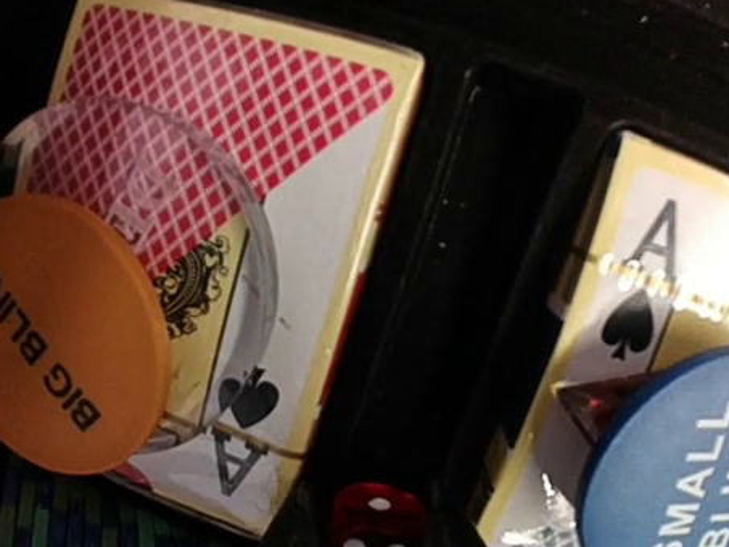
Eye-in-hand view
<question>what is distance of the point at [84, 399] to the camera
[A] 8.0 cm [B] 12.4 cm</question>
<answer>[A] 8.0 cm</answer>
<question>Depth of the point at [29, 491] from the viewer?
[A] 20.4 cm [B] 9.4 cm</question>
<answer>[B] 9.4 cm</answer>
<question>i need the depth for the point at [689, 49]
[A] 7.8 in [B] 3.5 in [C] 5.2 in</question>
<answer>[B] 3.5 in</answer>
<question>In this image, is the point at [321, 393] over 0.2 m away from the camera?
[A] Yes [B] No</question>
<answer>[B] No</answer>
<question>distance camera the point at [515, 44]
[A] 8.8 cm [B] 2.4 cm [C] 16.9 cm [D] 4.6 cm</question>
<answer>[A] 8.8 cm</answer>
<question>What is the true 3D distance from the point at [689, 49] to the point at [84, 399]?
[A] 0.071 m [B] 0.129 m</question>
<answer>[B] 0.129 m</answer>
